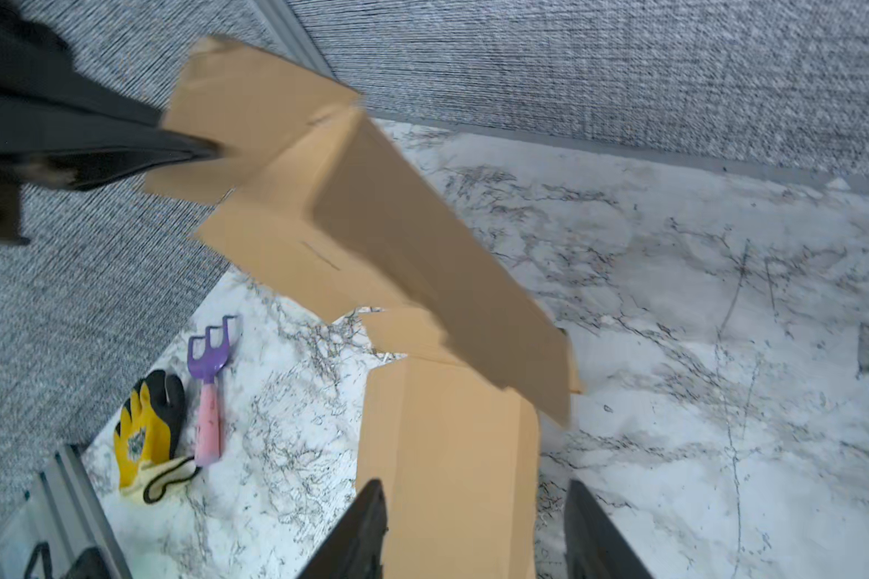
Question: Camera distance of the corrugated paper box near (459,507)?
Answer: roughly 275 mm

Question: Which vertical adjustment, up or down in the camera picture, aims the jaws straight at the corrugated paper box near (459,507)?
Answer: down

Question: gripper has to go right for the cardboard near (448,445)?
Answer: no

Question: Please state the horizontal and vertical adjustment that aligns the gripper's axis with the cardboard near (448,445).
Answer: left: 19 mm; down: 151 mm

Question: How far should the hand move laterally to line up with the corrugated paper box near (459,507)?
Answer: left: 9 mm

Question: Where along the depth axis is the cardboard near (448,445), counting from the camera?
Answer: roughly 298 mm

